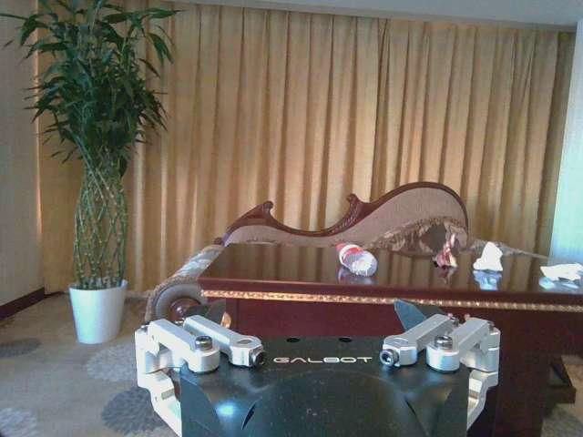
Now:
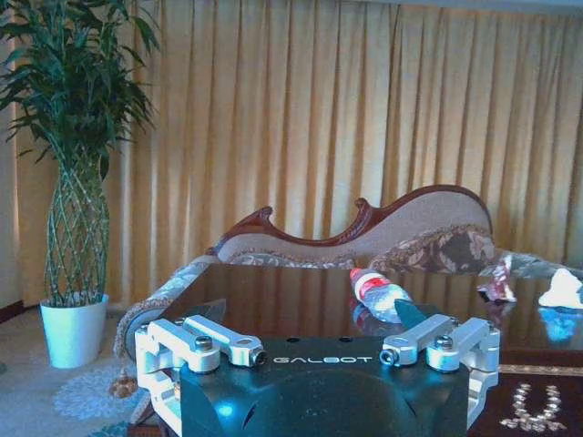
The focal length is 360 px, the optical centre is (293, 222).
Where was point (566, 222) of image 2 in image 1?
[537, 216]
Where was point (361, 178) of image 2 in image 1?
[352, 176]
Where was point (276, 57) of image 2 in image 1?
[275, 66]
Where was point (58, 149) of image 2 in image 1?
[85, 151]
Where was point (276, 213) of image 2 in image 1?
[276, 207]
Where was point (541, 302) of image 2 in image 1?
[475, 267]
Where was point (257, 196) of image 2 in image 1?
[258, 192]
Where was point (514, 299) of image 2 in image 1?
[456, 265]
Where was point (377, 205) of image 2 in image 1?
[367, 200]
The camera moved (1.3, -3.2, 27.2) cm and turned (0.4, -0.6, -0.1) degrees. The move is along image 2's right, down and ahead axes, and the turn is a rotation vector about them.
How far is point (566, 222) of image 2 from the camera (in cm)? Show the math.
In image 1: (537, 216)
Lens distortion: small
With the camera's turn undone = (537, 216) rotated by (-0.4, 0.6, 0.1) degrees = (543, 219)
Parallax in x = 543 - 566 = -23 px
Pixels from centre = 543 - 293 = 250 px
Depth = (focal length · move right - pixels from centre · move ahead) / parallax = (360 · 1.3 - 250 · 27.2) / (-23) = (468 - 6800) / (-23) = -6332 / (-23) = 275.3 cm
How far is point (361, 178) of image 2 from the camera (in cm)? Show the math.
In image 1: (352, 176)
Lens distortion: small
With the camera's turn undone = (352, 176) rotated by (-0.4, 0.6, 0.1) degrees = (356, 179)
Parallax in x = 356 - 361 = -5 px, too small to triangulate
Estimated depth ≈ 265.0 cm
